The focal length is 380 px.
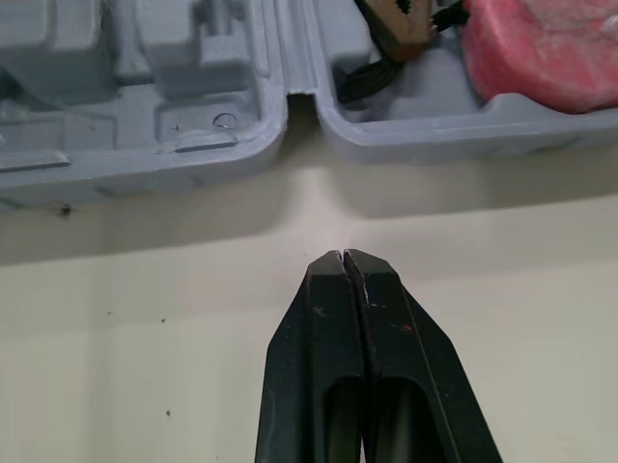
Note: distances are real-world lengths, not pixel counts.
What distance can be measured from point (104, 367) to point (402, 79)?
0.391ft

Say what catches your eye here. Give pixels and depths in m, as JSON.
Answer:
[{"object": "tape measure", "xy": [546, 48], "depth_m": 0.106}]

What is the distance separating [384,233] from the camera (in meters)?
0.11

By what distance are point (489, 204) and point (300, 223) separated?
0.06m

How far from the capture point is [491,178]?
112 millimetres

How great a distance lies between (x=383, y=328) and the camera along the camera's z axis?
0.207 feet

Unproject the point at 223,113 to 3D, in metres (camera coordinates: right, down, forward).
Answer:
(-0.025, -0.034, 0.109)

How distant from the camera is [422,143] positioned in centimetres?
10.1

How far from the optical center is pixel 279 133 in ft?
0.33

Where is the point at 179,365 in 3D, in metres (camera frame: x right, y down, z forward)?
(-0.034, 0.035, 0.098)

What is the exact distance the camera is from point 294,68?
0.345 feet

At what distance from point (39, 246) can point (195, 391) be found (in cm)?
5.8

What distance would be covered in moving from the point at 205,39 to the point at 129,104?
2.8cm

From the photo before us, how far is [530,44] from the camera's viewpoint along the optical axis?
106mm

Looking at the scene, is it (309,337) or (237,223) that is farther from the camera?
(237,223)

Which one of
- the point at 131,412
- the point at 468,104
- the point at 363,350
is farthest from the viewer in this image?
the point at 468,104

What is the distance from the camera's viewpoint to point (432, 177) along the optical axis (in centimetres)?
11.1

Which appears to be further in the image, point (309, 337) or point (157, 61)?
point (157, 61)
